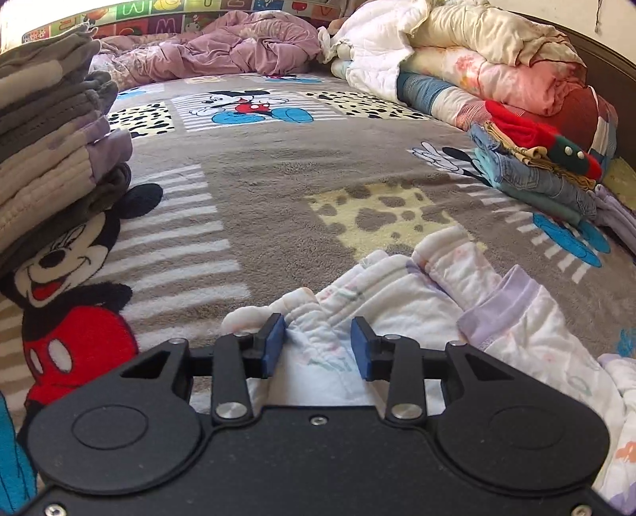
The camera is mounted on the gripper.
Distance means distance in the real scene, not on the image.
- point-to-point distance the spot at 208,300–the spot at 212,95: 652 millimetres.
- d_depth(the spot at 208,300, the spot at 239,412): 108 millimetres.
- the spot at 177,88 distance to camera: 706 millimetres.
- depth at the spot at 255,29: 992 millimetres.
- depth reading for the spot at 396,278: 168 millimetres.
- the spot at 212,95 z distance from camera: 620 millimetres.
